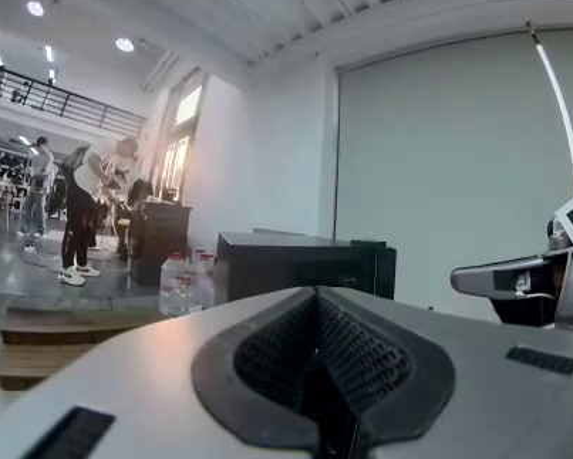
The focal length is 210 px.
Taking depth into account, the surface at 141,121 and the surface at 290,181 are 764 centimetres apart.
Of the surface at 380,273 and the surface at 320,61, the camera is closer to the surface at 380,273.
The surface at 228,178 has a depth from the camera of 265 centimetres.
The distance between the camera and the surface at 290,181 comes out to 193 centimetres.
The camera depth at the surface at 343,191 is 186 centimetres.
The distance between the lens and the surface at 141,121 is 644 centimetres.
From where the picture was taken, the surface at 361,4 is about 130 centimetres away.
